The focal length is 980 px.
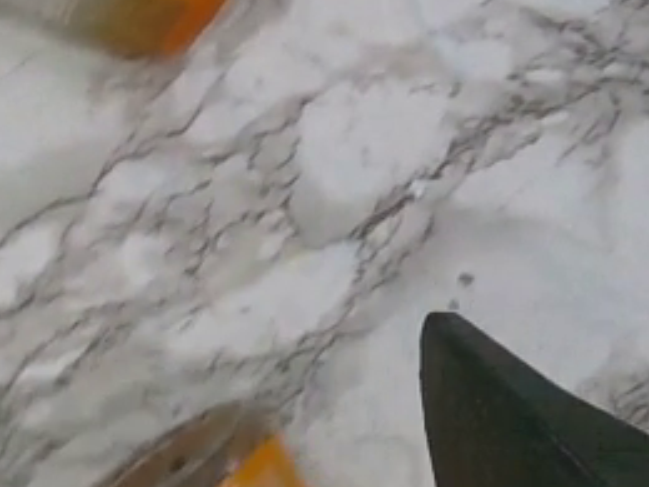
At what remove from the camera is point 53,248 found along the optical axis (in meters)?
0.301

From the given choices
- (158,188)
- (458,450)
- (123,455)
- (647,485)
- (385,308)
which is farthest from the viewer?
(385,308)

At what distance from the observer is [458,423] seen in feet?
0.409

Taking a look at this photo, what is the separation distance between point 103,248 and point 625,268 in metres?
0.206

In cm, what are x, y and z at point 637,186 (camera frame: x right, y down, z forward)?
(12.5, -2.3, 40.4)

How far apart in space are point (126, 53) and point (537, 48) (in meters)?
0.172

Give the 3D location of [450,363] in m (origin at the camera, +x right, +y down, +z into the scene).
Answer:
(0.016, 0.015, 0.127)

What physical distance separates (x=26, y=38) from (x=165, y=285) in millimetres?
93

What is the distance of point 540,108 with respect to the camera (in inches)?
15.45

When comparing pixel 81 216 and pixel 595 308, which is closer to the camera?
pixel 81 216

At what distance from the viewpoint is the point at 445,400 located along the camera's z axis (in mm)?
132

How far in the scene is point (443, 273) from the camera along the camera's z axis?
35.8cm

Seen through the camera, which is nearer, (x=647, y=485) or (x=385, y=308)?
(x=647, y=485)

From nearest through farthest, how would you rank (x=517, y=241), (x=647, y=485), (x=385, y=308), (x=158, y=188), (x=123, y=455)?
(x=647, y=485), (x=123, y=455), (x=158, y=188), (x=385, y=308), (x=517, y=241)

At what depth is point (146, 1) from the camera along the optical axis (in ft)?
0.917

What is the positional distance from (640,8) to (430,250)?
0.515 ft

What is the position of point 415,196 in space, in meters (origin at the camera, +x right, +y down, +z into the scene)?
(0.032, -0.017, 0.360)

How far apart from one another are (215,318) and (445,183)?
0.104m

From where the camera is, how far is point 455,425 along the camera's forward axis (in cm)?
12.7

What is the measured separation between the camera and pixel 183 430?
30.4 centimetres

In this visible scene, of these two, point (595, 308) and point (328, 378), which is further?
point (595, 308)

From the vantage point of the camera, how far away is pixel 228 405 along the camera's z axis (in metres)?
0.314

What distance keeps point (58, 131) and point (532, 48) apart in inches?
7.67
